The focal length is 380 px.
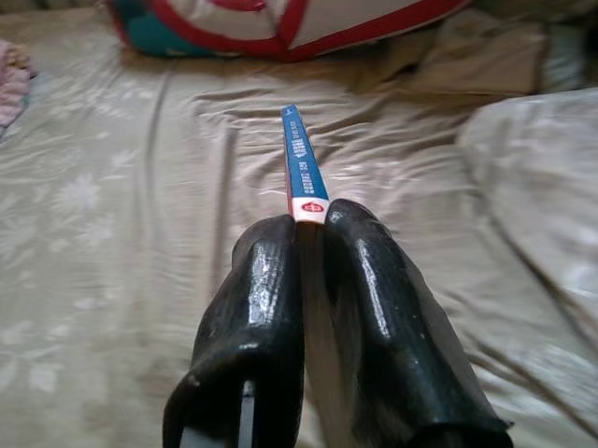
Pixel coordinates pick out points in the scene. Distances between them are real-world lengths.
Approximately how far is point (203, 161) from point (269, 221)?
605 millimetres

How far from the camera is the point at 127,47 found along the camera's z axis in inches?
40.03

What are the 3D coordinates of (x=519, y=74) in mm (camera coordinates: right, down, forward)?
(444, -290, 732)

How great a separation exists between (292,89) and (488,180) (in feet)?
1.480

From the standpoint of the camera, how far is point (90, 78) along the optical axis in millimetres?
915

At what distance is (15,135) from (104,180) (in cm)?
29.7

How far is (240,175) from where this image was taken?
62.7 centimetres

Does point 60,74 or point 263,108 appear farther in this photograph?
point 60,74

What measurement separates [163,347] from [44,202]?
14.94 inches

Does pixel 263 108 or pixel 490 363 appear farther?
pixel 263 108

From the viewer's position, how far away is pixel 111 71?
0.930 metres

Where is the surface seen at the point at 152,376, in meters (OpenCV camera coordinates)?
(-0.154, 0.170, 0.404)

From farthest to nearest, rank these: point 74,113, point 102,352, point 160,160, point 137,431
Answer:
1. point 74,113
2. point 160,160
3. point 102,352
4. point 137,431

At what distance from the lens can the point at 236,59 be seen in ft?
2.972

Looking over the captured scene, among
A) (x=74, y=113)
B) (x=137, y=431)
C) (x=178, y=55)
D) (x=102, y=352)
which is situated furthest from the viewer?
(x=178, y=55)

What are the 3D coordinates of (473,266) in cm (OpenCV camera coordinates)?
(22.4, 5.8, 46.6)

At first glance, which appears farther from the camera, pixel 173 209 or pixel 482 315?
pixel 173 209

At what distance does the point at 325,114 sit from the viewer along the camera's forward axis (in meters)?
0.730

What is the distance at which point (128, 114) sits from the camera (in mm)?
790

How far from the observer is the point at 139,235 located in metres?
0.553

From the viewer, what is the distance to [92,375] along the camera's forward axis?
1.354 feet

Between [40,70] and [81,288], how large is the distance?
77.0cm

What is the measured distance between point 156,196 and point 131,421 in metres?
0.341
